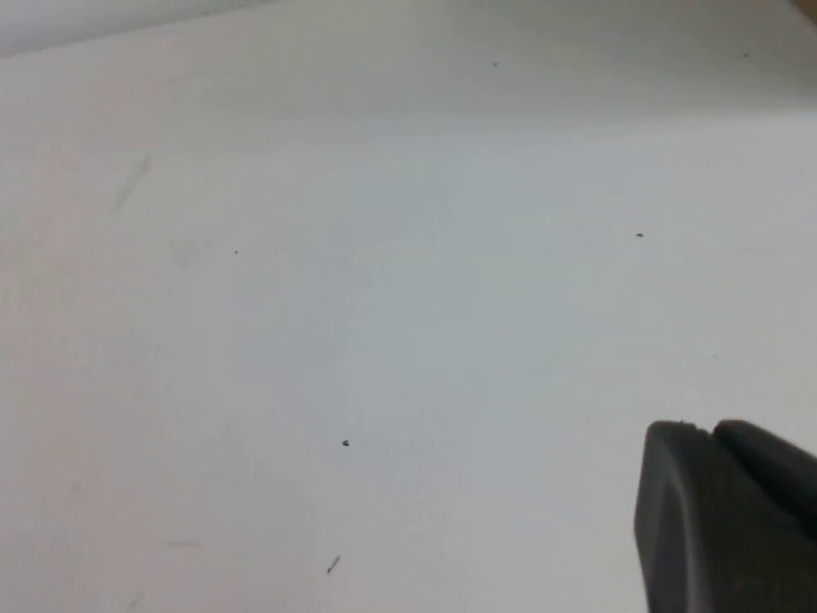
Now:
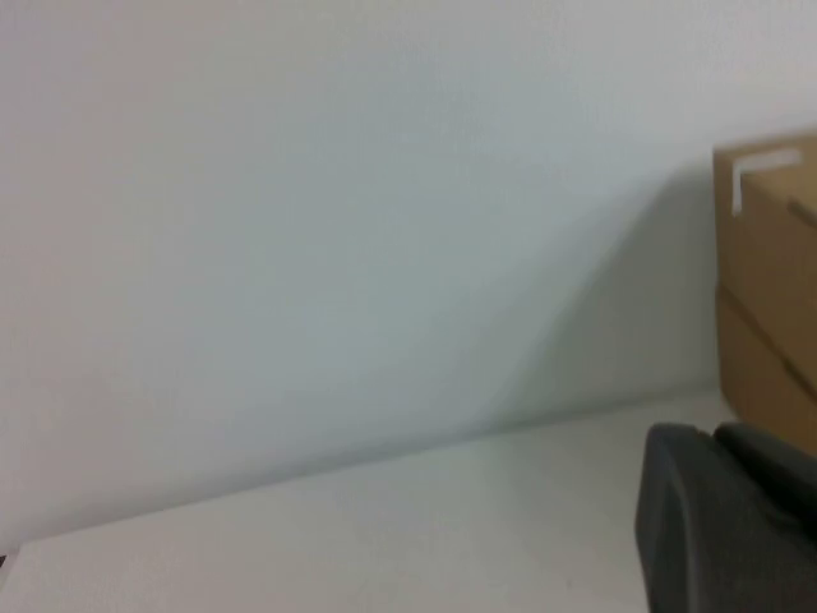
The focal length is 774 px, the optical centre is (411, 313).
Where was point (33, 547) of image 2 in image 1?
out of view
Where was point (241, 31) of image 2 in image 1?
out of view
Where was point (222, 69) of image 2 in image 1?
out of view
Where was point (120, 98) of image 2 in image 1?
out of view
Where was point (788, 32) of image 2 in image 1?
out of view
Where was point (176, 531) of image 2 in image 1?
out of view
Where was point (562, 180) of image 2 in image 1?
out of view
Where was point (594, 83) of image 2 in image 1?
out of view
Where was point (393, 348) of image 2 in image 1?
out of view
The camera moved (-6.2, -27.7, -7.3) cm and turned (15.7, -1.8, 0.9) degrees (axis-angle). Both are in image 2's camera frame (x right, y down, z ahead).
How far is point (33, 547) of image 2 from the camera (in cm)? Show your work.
Same point in image 1: out of view, so can't triangulate
Estimated depth ≈ 60.0 cm
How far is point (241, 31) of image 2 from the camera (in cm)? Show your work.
Same point in image 1: out of view, so can't triangulate
Estimated depth ≈ 46.4 cm
